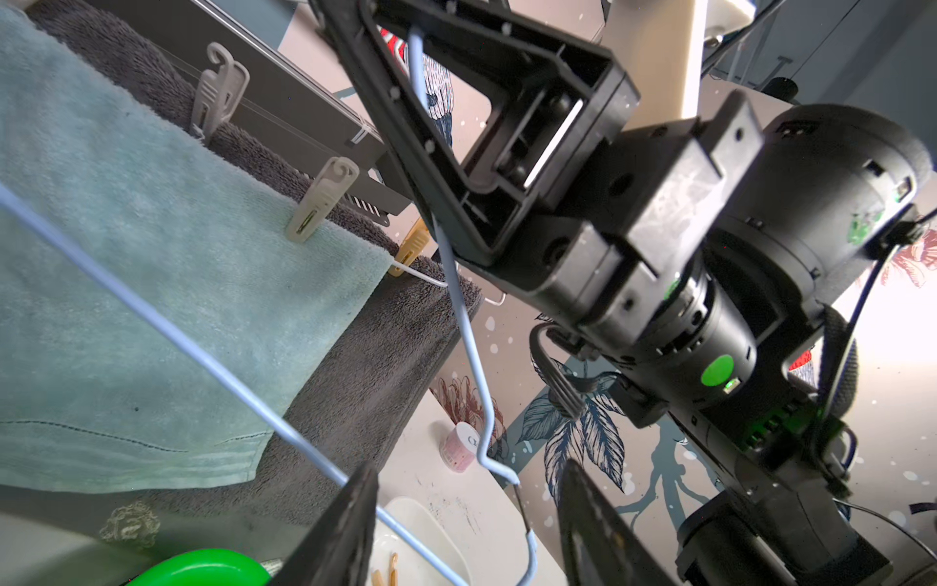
Relative to the end effector, the yellowish clothespin at [336, 176] falls on the left.
Looking down the gripper's axis, the fingertips are behind the yellowish clothespin at [336, 176] by 0.129 meters.
The straight-line distance between the gripper tips and the light blue towel at [115, 418] is 0.292 meters.
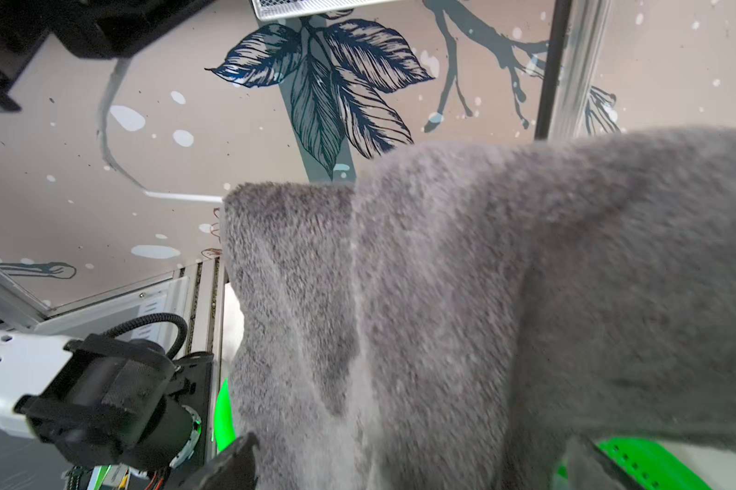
Relative to the end effector, the green basket at [651, 465] falls on the right.
Looking down the gripper's axis, the fingertips are behind the green basket at [651, 465] by 0.083 meters.
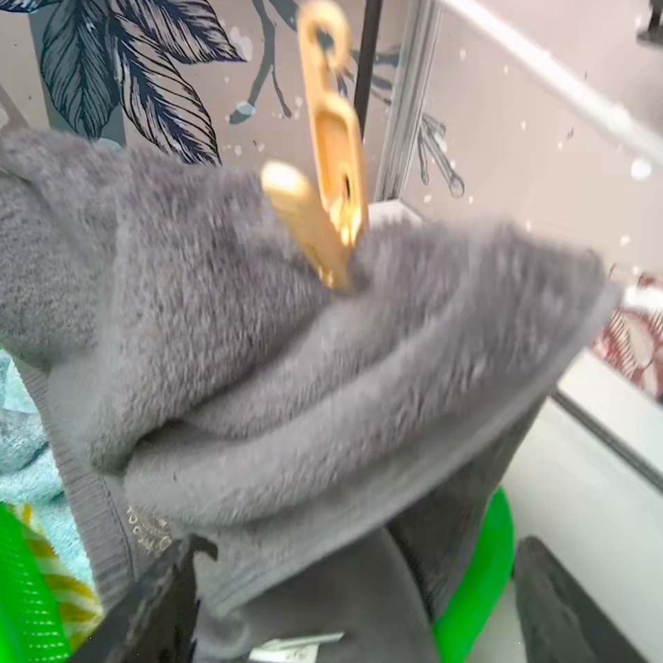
Relative to the end effector, the dark grey terry towel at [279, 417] falls on the left.
Looking down the gripper's axis, the fingertips are behind the whitish clothespin at [325, 216] by 0.057 meters.
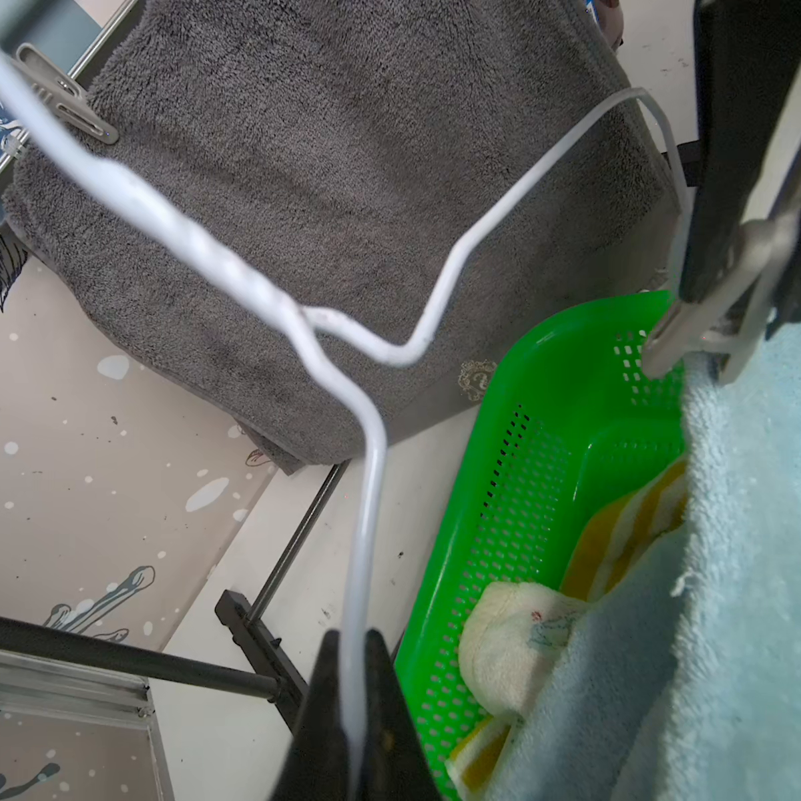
Relative to the end effector, the green basket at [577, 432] falls on the right.
Looking down the gripper's axis, the fingertips are behind the green basket by 0.230 meters.
